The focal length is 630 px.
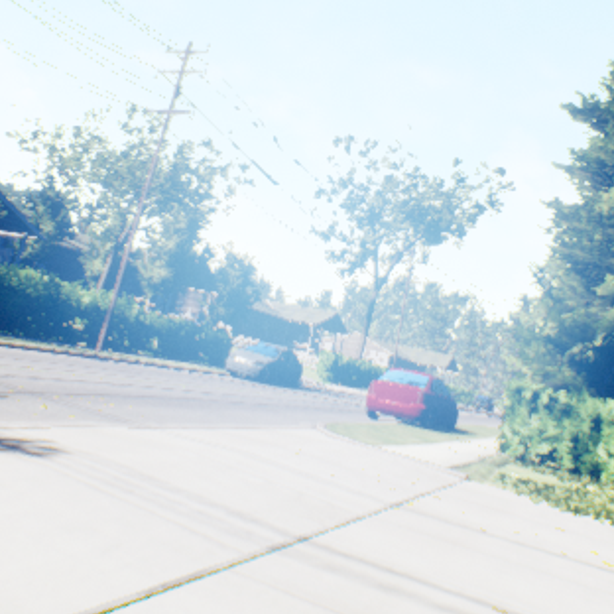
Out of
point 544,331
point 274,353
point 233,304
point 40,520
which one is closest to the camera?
point 40,520

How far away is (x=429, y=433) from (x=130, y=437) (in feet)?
37.3

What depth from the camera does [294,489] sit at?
6.64 meters

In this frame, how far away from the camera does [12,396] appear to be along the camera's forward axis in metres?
8.73

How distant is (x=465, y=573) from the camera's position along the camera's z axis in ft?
16.7

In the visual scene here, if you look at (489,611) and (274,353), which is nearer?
(489,611)

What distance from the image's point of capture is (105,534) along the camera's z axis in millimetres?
4104

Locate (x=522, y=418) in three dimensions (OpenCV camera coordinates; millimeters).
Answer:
(5149, 2479, 15661)

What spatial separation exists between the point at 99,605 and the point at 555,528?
6116mm

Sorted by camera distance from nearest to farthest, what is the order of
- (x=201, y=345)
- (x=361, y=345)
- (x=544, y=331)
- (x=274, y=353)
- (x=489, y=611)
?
(x=489, y=611) → (x=544, y=331) → (x=274, y=353) → (x=201, y=345) → (x=361, y=345)

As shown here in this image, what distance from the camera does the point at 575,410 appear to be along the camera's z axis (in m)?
15.3

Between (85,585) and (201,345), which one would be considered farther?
(201,345)

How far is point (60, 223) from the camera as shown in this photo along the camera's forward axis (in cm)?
4335

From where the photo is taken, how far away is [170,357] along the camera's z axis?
29.7 meters

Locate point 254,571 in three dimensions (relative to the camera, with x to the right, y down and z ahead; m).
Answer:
(-0.30, 1.50, 4.12)

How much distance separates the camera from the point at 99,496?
4.78 meters

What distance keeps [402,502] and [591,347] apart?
1177cm

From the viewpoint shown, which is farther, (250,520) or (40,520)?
(250,520)

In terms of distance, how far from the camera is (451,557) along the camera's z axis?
5457mm

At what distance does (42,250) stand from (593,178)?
118 feet

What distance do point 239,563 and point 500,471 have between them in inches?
383

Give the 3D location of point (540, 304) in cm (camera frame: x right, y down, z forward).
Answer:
(635, -20, 1722)

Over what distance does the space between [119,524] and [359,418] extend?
15157mm
